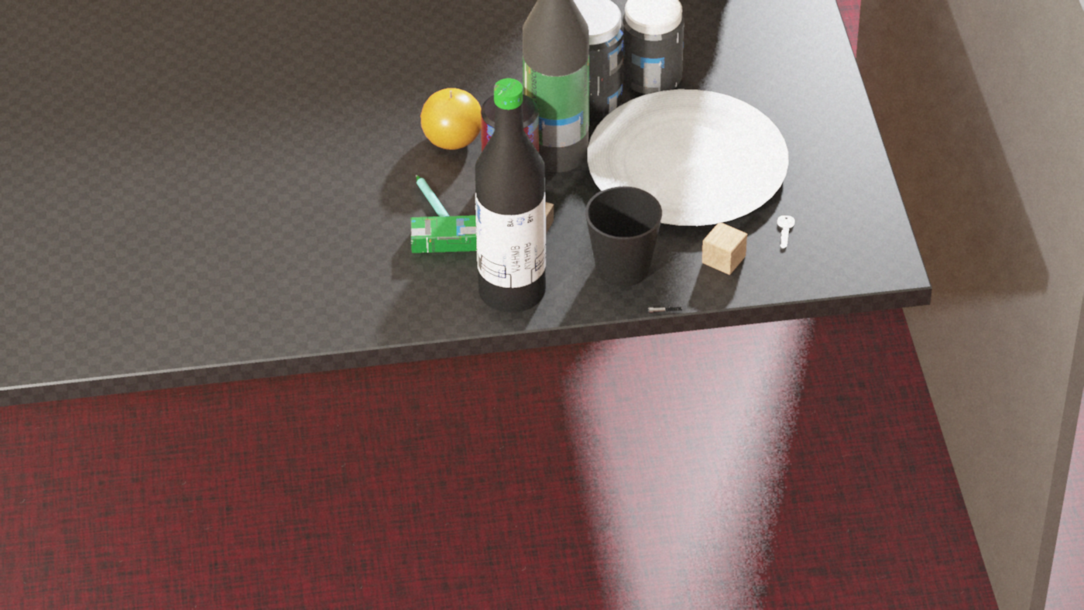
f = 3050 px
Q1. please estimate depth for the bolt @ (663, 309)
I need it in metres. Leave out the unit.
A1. 3.41

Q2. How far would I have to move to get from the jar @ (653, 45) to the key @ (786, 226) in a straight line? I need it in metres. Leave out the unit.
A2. 0.28

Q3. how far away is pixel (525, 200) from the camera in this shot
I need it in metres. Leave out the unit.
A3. 3.30

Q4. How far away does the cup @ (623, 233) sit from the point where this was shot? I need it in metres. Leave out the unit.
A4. 3.46

